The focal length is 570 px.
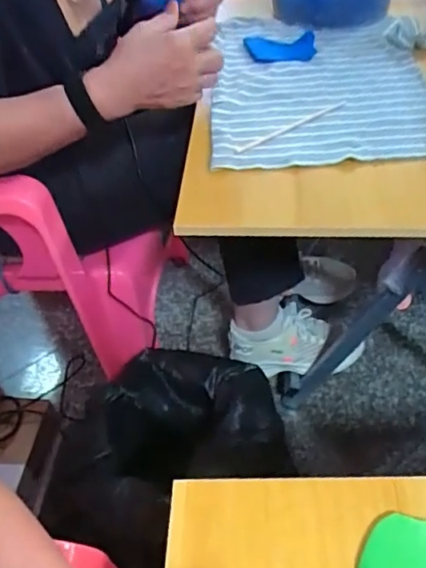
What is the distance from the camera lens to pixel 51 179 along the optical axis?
0.771 metres

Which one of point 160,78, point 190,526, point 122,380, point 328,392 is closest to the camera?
point 190,526

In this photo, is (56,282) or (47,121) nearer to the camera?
(47,121)

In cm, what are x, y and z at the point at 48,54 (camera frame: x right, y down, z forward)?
(-20.4, -28.6, 71.7)

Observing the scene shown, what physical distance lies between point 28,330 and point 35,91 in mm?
750

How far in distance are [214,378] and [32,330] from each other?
652 mm

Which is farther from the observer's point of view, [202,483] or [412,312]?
[412,312]

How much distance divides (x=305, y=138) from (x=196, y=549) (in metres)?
0.474

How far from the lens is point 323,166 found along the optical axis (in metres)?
0.633

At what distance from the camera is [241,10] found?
1.062 metres

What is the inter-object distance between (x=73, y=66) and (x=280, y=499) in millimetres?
564

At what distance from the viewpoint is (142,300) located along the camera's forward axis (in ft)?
3.012

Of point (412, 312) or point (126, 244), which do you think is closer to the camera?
point (126, 244)

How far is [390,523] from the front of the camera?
1.218 ft

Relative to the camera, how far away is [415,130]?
0.675 m

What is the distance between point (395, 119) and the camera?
69.8 centimetres

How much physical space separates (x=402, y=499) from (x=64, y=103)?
54.1 centimetres

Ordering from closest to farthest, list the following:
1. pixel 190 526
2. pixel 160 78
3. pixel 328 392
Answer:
pixel 190 526 → pixel 160 78 → pixel 328 392

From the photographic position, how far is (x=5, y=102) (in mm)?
673

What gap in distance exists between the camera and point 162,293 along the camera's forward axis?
4.315 ft

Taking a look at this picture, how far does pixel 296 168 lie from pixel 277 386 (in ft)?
1.674

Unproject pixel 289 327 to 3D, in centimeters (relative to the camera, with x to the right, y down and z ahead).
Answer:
(13.3, 7.6, 97.9)

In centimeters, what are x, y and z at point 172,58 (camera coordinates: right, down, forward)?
(-4.5, -25.4, 64.0)
